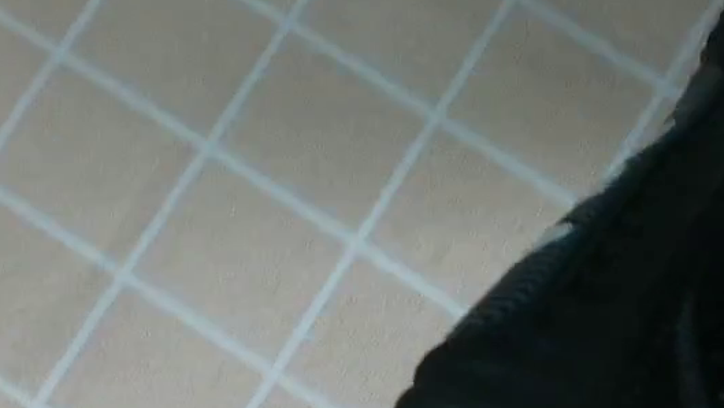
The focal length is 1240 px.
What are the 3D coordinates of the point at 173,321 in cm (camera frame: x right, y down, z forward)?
(-4.7, 2.9, 31.4)

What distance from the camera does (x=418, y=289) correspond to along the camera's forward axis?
30.9 cm

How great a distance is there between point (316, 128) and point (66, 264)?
0.072 m

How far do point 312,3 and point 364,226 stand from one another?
59 mm

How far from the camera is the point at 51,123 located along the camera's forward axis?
32.1cm

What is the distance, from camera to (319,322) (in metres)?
0.310

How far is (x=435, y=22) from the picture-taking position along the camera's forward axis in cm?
31.4

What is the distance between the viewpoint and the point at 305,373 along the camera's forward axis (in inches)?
12.19

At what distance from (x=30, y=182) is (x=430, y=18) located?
0.110 metres

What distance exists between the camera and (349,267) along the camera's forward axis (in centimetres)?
31.1

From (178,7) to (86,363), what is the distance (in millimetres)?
93

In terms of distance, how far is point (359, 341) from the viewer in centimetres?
30.9

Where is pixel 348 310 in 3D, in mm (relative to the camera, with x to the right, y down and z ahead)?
(-3, 26, 310)

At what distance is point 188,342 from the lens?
0.313 meters

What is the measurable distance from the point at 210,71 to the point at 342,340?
0.250 feet

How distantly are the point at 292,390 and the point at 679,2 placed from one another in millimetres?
138

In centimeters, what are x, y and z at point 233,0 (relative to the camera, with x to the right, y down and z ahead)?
(-3.3, -5.2, 31.9)

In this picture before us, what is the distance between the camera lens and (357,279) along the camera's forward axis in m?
0.311
